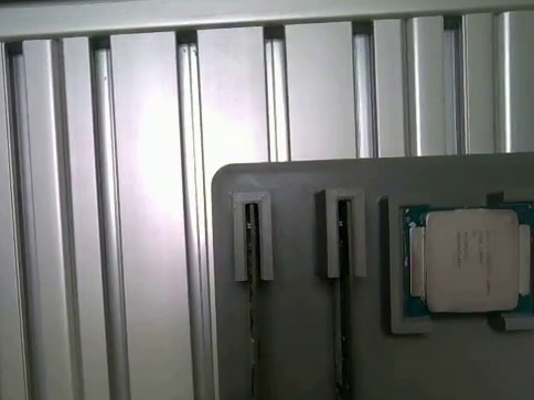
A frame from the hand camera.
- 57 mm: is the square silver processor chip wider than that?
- no
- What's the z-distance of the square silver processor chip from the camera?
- 175 mm
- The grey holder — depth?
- 191 mm
